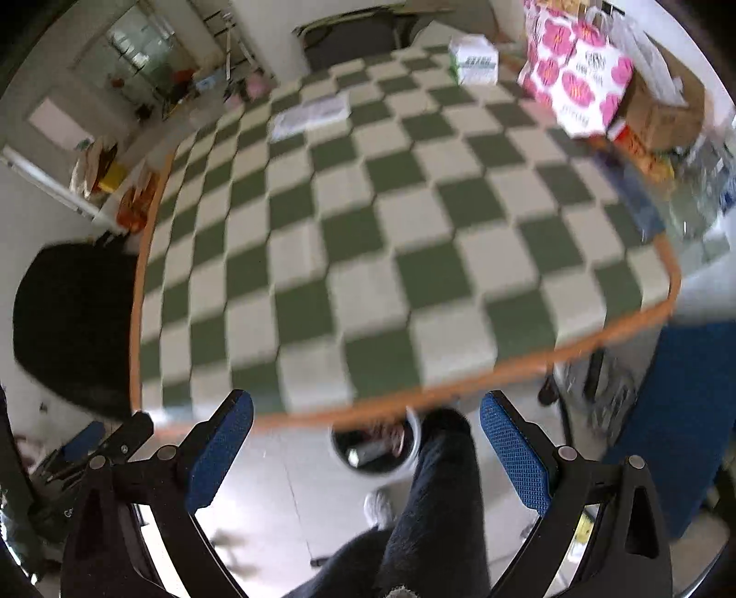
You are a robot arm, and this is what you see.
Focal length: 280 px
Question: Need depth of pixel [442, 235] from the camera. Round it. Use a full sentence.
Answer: From the lens, pixel [442, 235] is about 30 cm away.

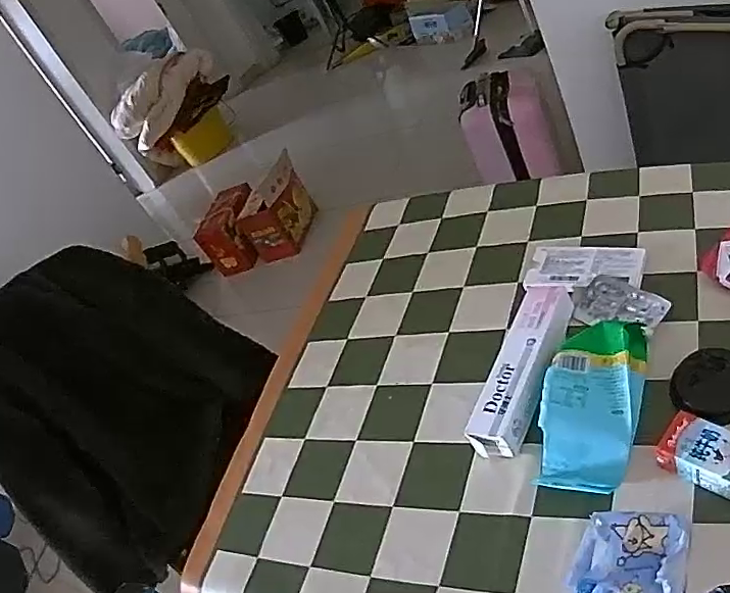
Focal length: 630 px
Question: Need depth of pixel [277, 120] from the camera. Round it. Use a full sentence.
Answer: From the lens, pixel [277, 120] is about 403 cm away.

